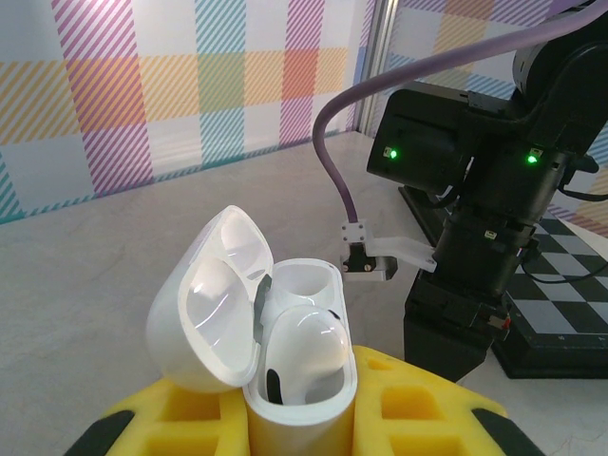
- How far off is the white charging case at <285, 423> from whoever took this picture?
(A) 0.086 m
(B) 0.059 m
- B
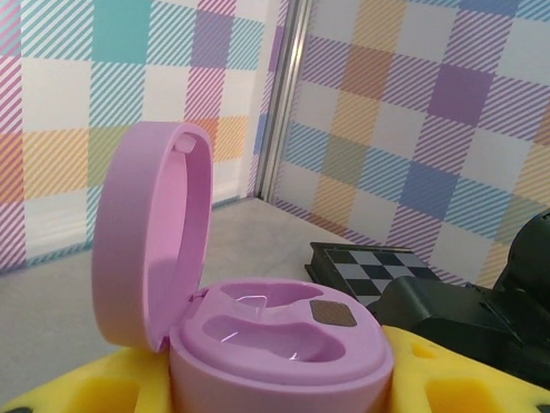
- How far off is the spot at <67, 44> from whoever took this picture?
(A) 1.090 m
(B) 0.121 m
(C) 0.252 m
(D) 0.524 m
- D
